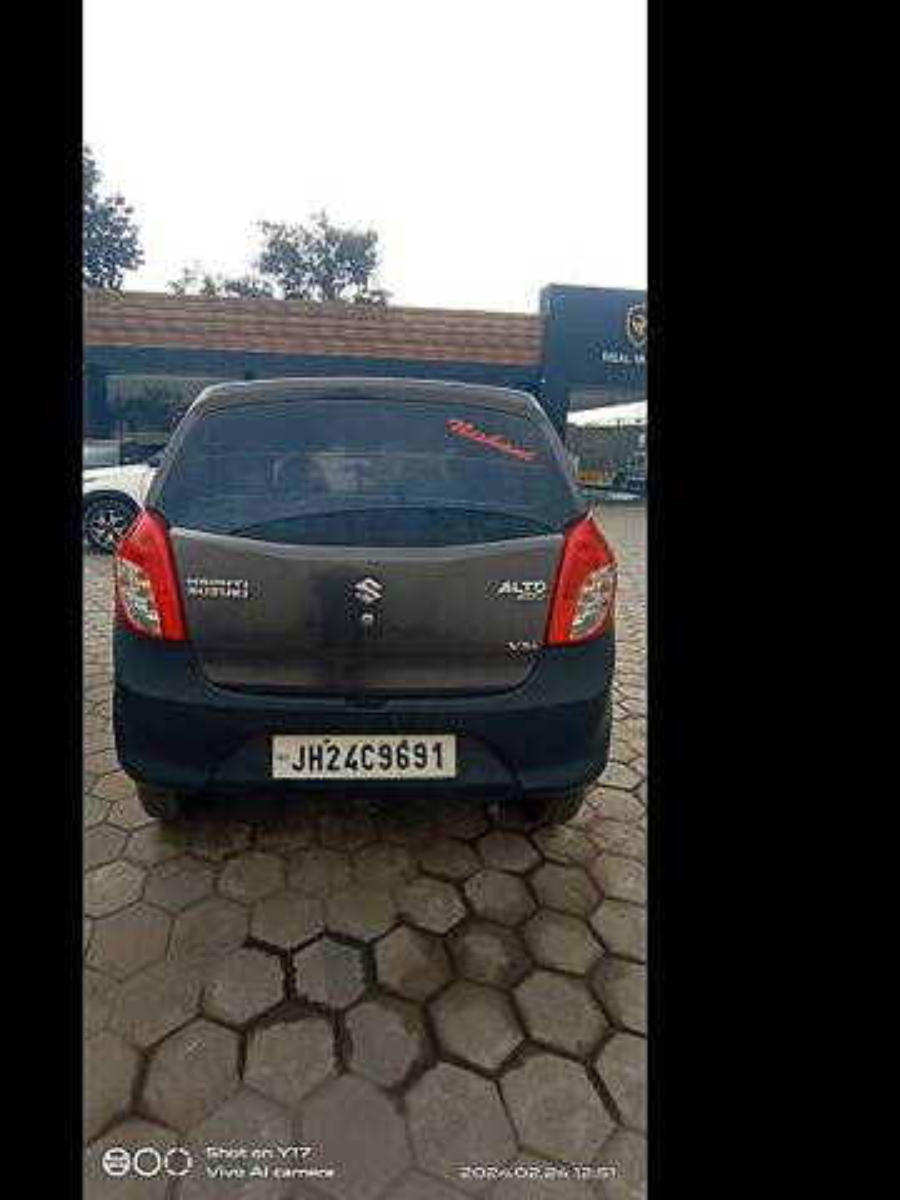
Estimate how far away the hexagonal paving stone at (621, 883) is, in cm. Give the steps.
Edge pixels: (590, 870), (646, 870)
True size ~ 18.8 cm
Size in pixels = 646 - 590 = 56 px
Focal length ~ 630 px
Depth = focal length * true size / size in pixels = 630 * 18.8 / 56 = 211.5 cm
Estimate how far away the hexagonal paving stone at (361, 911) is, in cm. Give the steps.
Edge pixels: (325, 914), (396, 914)
True size ~ 22.0 cm
Size in pixels = 396 - 325 = 71 px
Depth = focal length * true size / size in pixels = 630 * 22.0 / 71 = 195.2 cm
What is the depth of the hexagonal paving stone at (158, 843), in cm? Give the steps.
Edge pixels: (123, 850), (191, 850)
True size ~ 24.2 cm
Size in pixels = 191 - 123 = 68 px
Depth = focal length * true size / size in pixels = 630 * 24.2 / 68 = 224.2 cm
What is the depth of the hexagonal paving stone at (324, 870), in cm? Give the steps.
Edge pixels: (287, 872), (353, 872)
True size ~ 22.2 cm
Size in pixels = 353 - 287 = 66 px
Depth = focal length * true size / size in pixels = 630 * 22.2 / 66 = 211.9 cm
